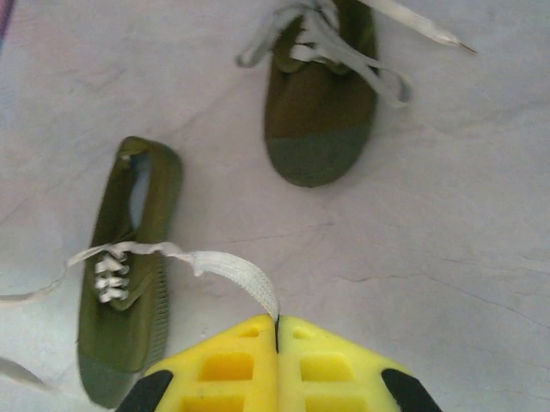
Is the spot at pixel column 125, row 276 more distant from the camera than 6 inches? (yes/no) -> Yes
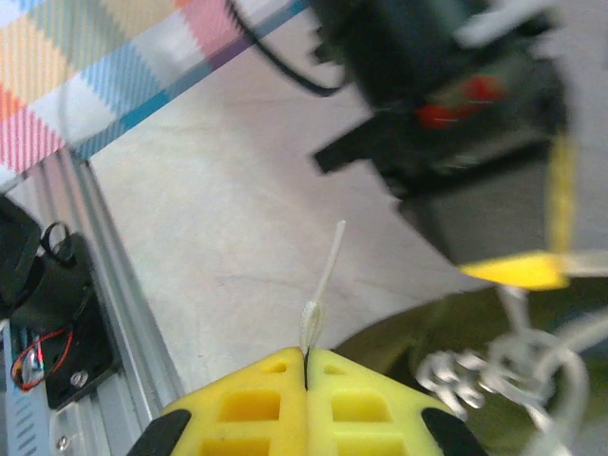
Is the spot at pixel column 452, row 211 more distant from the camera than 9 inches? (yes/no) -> No
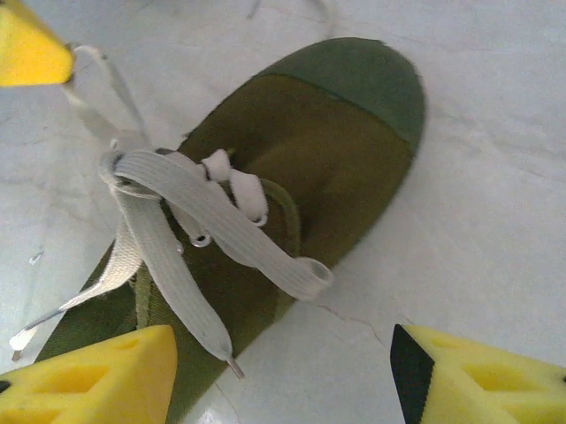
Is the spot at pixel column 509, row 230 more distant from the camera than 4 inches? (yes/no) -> Yes
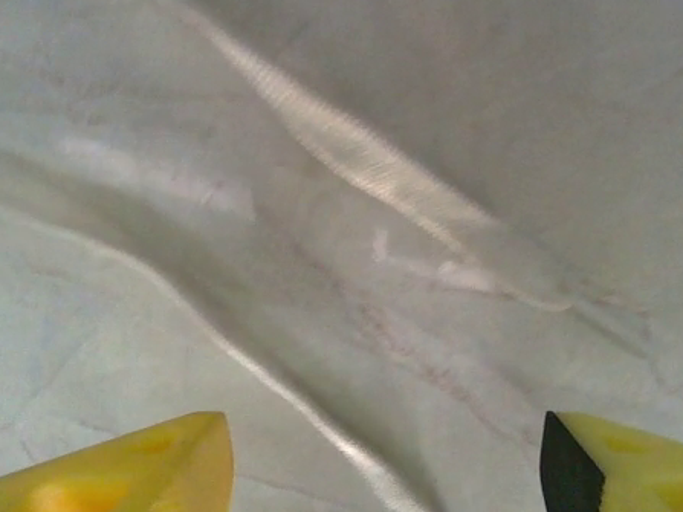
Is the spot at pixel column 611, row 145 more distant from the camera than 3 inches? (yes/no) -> Yes
